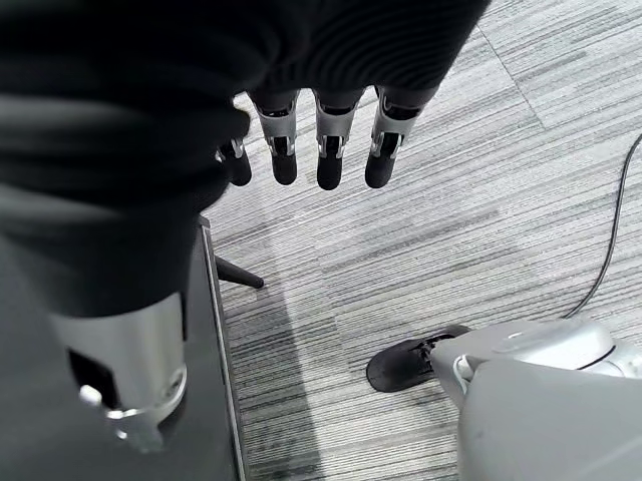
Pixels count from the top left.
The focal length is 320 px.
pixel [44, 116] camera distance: 1.4 in
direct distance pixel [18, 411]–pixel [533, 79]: 31.3 in
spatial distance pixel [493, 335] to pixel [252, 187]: 20.6 in
